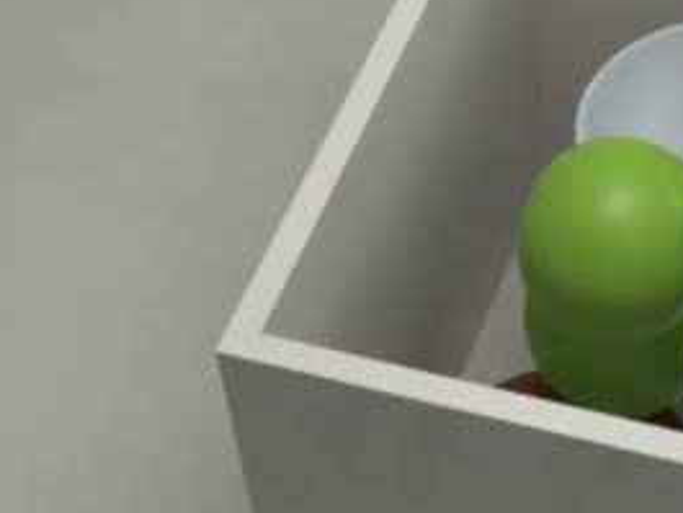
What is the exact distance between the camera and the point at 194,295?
1007mm

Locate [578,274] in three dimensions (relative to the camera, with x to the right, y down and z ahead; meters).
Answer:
(0.081, 0.006, 0.753)

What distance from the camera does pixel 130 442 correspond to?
37.64 inches

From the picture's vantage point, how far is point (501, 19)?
895 millimetres

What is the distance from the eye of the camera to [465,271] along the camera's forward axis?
926mm

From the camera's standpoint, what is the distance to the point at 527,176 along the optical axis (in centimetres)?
99.4

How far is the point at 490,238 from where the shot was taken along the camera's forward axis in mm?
956

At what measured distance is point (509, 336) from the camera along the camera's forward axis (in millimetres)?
970

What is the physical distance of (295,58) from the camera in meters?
1.103

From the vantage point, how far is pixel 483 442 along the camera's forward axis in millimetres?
683

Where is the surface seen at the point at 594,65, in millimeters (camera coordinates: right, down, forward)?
(110, -83, 960)
